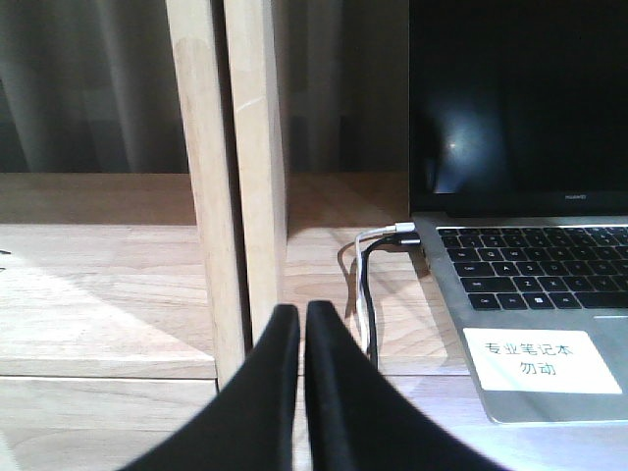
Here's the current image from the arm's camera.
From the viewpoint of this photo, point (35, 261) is 417 millimetres away.
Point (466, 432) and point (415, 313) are 88 millimetres apart.
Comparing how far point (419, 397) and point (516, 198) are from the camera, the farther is point (516, 198).
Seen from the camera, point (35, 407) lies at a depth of 341 millimetres.
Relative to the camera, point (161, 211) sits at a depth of 493 millimetres.
